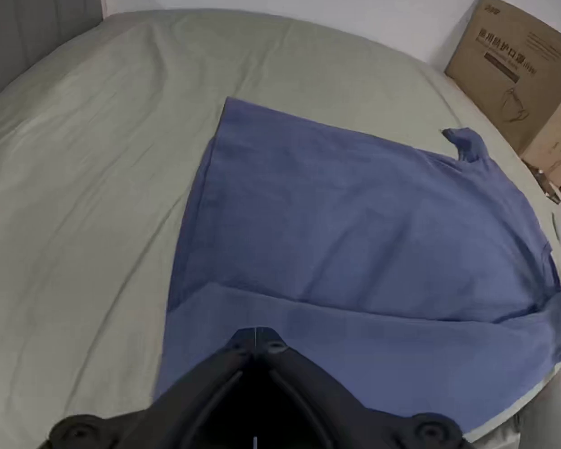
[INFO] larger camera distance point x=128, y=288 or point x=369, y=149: Point x=369, y=149
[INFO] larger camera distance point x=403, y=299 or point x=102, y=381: Point x=403, y=299
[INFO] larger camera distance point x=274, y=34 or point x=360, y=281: Point x=274, y=34
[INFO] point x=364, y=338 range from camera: 186mm
